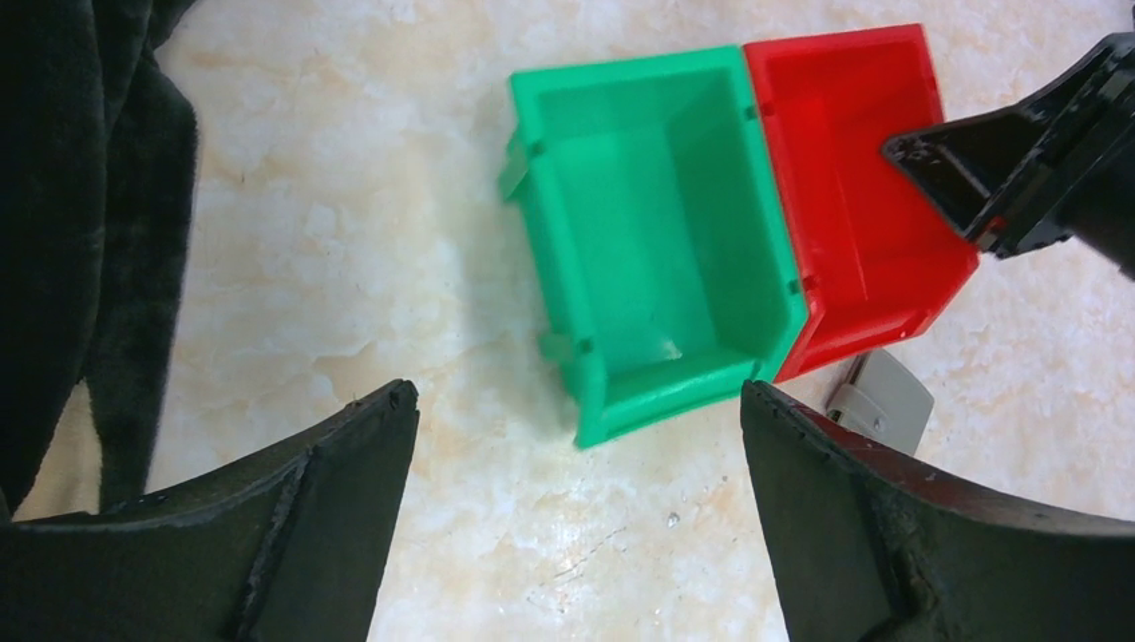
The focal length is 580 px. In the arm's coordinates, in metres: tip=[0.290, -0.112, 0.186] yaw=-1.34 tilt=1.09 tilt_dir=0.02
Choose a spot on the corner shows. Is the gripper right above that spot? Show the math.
Corner shows: at (886, 399)
Going straight down, the gripper lands at: (456, 411)
Error right in the picture ~ 0.296 m
Error up in the picture ~ 0.011 m
Picture right, in the arm's axes = (cos(yaw), sin(yaw)) = (cos(-1.34), sin(-1.34)) = (0.229, -0.973)
Picture up, in the arm's axes = (-sin(yaw), cos(yaw)) = (0.973, 0.229)
Move = error right * picture right + error up * picture up = 0.296 * (0.229, -0.973) + 0.011 * (0.973, 0.229) = (0.078, -0.285) m
Target = tip + move = (0.290, -0.112) + (0.078, -0.285) = (0.368, -0.397) m
Distance to move = sqrt(0.078**2 + (-0.285)**2) = 0.295 m
Lined up (within 0.02 m)? 0.295 >= 0.02, so no
